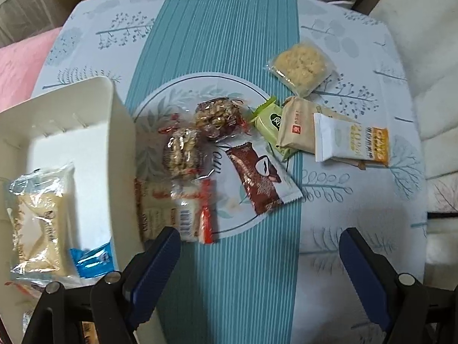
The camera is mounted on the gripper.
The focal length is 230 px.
To set a block down between the white-and-orange packet at pixel [350, 143] and the nut clusters in the image, which side of the nut clusters should it go on, left or right?
right
If the nut clusters shifted slightly right in the frame, would the horizontal distance between the nut clusters and the white-and-orange packet at pixel [350, 143] shrink?
yes
The rectangular white plastic bin at pixel [118, 123] would fall on which page of a book spread, right or left, if the image is printed mirrored?
right
To protect a centred gripper from the rectangular white plastic bin at pixel [118, 123], on which side should a bumper pad go, left or right?
left
